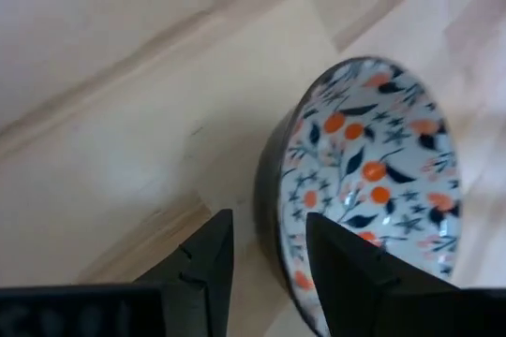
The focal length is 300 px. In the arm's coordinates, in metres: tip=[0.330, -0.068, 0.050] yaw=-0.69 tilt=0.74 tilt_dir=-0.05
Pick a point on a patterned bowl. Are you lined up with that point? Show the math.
Patterned bowl: pixel (359, 165)
Where the gripper would land if lowered straight down: (207, 215)
Offset right in the image ≈ 0.081 m
Offset up in the image ≈ 0.026 m
Image right, in the arm's axes = (cos(yaw), sin(yaw)) = (cos(-0.69), sin(-0.69)) = (0.771, -0.637)
Image up, in the arm's axes = (-sin(yaw), cos(yaw)) = (0.637, 0.771)
Move = offset right × image right + offset up × image up = 0.081 × (0.771, -0.637) + 0.026 × (0.637, 0.771) = (0.079, -0.032) m
Goal = tip + move = (0.330, -0.068) + (0.079, -0.032) = (0.409, -0.100) m
Distance to move = √(0.079² + (-0.032)²) = 0.085 m
Lined up (within 0.02 m)? 0.085 ≥ 0.02, so no
